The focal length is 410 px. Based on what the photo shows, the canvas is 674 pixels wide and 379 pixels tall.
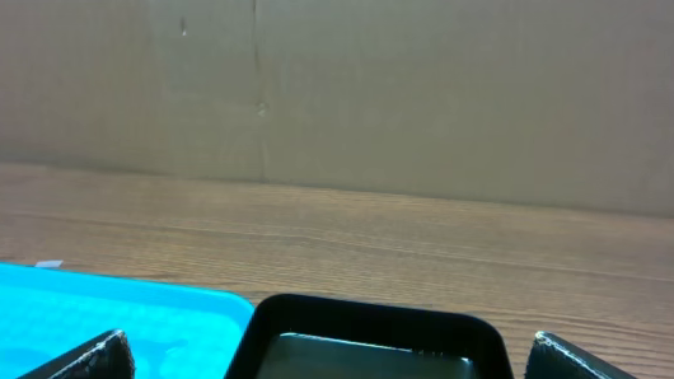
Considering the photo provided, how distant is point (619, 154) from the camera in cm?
58.7

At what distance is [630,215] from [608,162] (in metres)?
0.092

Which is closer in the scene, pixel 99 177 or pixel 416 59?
pixel 416 59

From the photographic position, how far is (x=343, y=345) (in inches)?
13.35

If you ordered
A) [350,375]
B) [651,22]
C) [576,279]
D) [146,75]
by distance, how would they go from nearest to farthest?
[350,375], [576,279], [651,22], [146,75]

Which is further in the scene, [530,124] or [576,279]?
[530,124]

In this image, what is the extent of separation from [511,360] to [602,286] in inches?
7.06

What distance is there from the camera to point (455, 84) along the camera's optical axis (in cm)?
56.9

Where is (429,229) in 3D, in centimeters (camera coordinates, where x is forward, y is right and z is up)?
(54.4, 12.1, -5.3)

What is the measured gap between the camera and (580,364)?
76 millimetres

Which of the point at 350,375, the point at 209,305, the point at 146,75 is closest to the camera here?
the point at 350,375

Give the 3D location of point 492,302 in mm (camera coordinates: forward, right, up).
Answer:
(409, 155, -112)

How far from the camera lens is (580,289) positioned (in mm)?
438

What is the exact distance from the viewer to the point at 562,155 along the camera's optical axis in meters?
0.595

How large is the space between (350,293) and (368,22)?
13.77 inches

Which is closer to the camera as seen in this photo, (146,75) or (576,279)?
(576,279)

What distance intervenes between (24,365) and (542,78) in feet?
2.089

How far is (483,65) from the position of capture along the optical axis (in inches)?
21.85

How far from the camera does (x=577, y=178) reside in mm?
608

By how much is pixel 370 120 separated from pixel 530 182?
0.839 ft

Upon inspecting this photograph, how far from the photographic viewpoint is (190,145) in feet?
2.123

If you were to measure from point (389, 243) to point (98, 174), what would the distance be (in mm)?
489

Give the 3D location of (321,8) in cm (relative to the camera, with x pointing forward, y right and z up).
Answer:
(54.4, -2.1, 23.6)
